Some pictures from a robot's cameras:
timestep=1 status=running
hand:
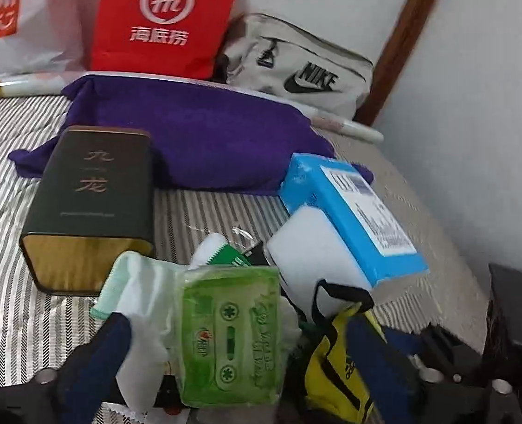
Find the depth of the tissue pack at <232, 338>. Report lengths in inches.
5.1 in
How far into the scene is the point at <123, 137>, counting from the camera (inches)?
7.7 in
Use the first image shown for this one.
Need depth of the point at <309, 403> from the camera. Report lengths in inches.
5.5 in
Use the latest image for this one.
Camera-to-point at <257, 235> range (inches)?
10.4 in
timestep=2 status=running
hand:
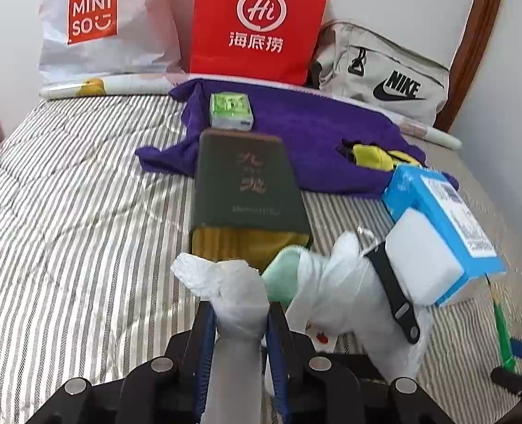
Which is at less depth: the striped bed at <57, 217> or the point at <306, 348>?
The point at <306, 348>
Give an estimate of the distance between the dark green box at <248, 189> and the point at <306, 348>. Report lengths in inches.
5.0 in
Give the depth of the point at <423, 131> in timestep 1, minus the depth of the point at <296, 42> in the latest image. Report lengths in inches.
7.4 in
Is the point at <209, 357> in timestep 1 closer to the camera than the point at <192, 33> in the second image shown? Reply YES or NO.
YES
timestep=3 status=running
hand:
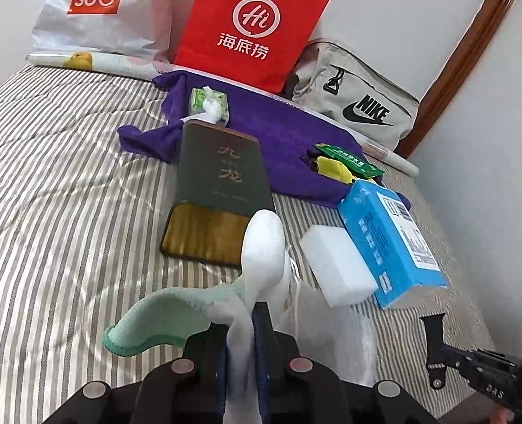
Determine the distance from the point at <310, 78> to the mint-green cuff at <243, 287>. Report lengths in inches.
21.6 in
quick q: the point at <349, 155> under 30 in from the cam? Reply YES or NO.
YES
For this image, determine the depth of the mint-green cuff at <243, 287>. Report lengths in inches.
5.1 in
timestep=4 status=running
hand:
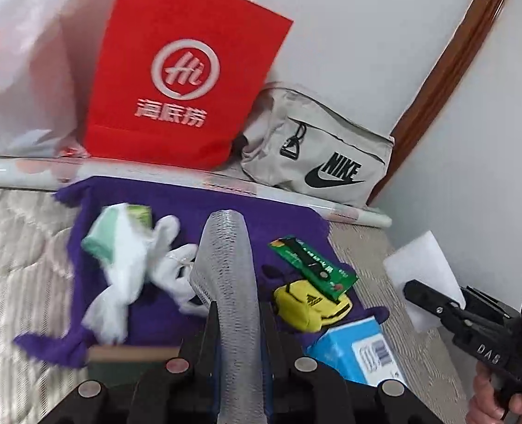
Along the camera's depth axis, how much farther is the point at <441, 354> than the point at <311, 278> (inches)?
2.7 in
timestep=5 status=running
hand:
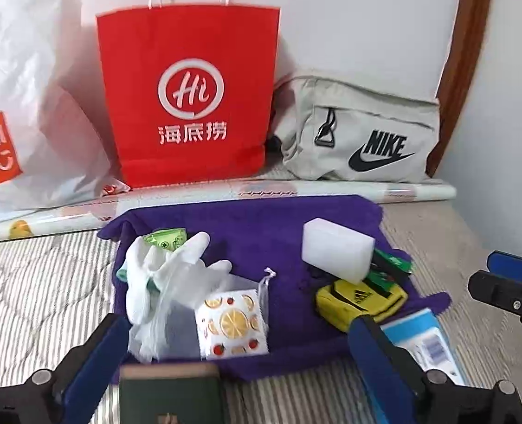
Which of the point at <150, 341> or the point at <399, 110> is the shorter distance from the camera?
The point at <150, 341>
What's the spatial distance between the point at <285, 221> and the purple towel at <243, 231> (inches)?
2.3 in
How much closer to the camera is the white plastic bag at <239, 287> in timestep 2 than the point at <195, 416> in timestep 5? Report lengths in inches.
1.9 in
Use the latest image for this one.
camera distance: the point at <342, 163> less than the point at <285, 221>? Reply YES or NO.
NO
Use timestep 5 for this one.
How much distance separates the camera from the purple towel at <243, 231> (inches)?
14.5 in
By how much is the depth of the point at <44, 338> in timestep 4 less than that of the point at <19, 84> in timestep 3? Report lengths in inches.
4.6 in
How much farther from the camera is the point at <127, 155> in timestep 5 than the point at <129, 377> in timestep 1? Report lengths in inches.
10.7 in
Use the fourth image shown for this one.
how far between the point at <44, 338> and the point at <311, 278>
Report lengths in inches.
12.0 in
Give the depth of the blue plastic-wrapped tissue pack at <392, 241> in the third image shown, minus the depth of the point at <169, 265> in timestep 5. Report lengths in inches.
1.7 in
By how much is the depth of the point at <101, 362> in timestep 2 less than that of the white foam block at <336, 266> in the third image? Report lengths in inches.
4.2 in
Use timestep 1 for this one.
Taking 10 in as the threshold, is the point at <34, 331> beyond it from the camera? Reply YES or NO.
NO
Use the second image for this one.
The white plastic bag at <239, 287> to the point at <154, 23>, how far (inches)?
17.3 in
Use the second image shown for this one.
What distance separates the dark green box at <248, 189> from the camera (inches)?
7.6 in
